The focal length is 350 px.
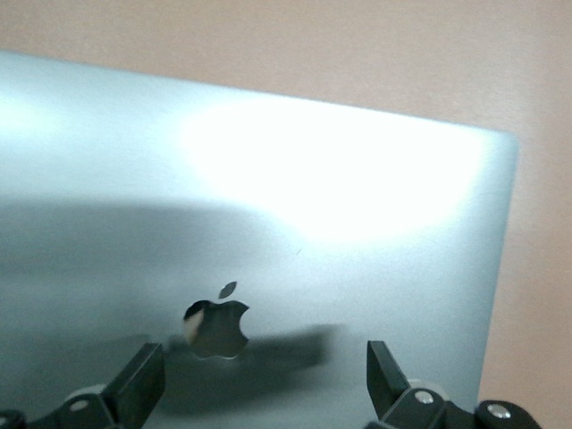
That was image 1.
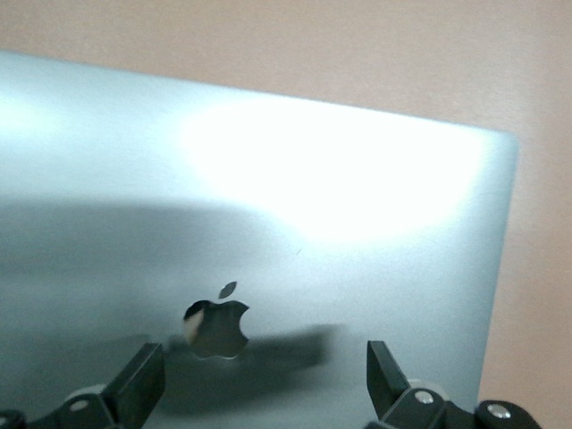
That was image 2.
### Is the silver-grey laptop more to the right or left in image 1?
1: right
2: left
2: left

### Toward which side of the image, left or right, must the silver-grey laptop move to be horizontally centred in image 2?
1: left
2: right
2: right

